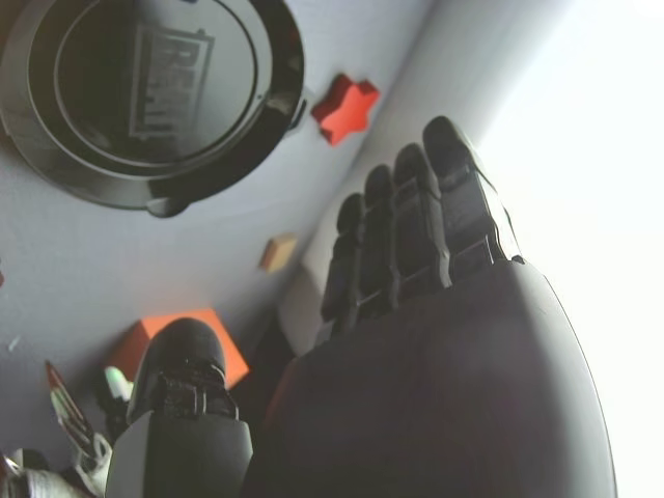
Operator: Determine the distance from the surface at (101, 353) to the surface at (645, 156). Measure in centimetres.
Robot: Just about 51.1 centimetres.
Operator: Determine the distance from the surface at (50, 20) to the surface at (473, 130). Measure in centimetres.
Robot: Just about 26.9 centimetres.
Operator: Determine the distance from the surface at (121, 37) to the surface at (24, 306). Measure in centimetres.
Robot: Just about 20.6 centimetres.
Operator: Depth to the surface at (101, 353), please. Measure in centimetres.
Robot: Close to 34.6 centimetres.
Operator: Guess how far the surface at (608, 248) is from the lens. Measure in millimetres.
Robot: Roughly 277 millimetres from the viewpoint.
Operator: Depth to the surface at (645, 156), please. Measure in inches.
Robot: I'd estimate 9.3 inches.
